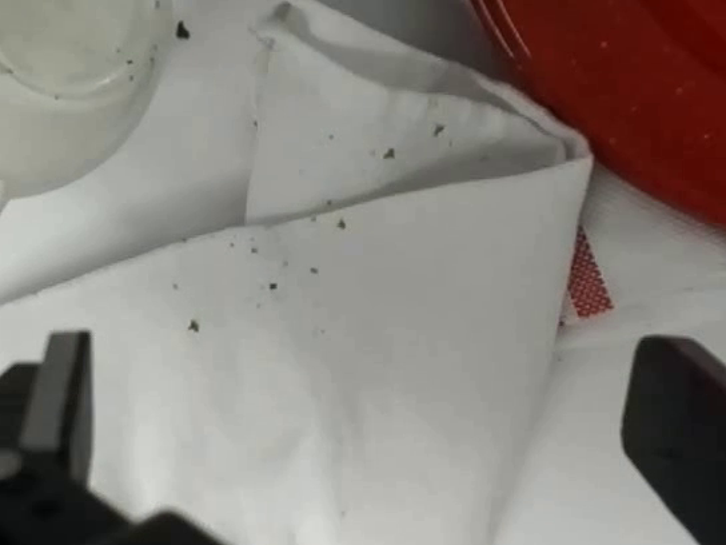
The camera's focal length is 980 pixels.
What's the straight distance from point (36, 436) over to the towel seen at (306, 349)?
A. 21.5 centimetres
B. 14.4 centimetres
A

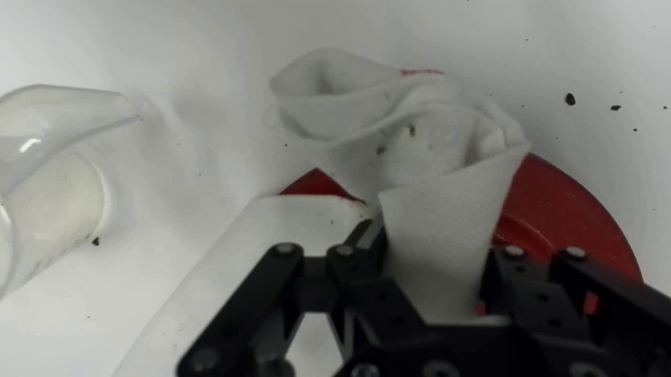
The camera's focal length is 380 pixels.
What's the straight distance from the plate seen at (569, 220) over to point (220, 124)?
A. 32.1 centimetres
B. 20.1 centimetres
B

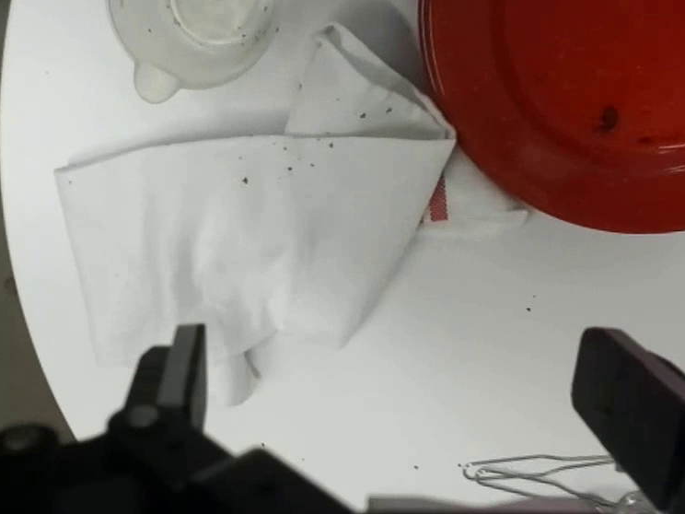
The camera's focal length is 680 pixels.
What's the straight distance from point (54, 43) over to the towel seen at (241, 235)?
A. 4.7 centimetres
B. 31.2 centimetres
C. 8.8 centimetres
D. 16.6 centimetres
D

